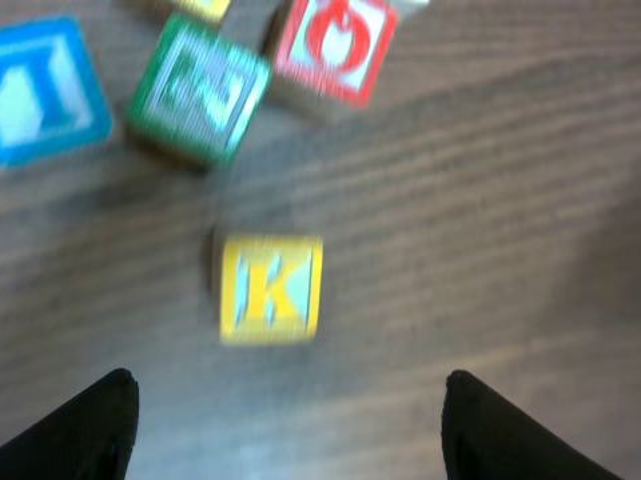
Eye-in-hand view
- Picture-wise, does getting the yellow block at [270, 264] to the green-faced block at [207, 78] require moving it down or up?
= up
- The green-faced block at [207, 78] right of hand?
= No
